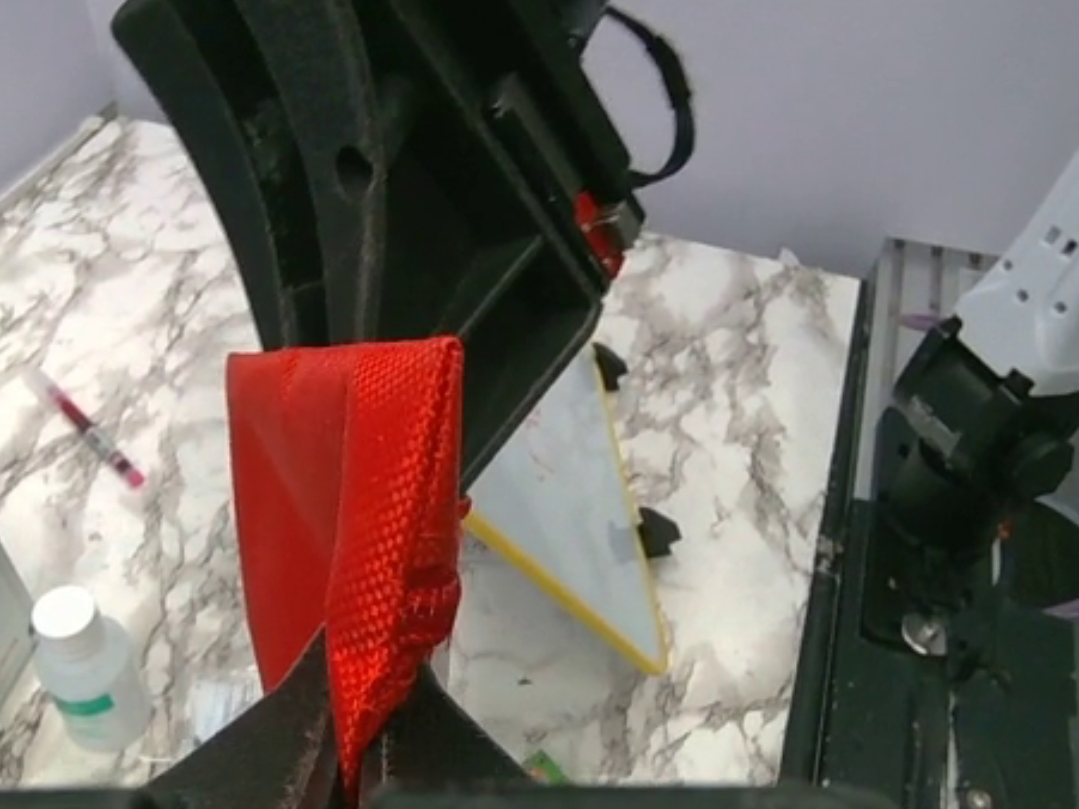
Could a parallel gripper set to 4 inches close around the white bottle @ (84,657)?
Yes
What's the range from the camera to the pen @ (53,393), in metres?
0.66 metres
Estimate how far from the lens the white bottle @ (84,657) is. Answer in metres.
0.44 metres
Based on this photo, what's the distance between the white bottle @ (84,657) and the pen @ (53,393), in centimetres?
29 centimetres
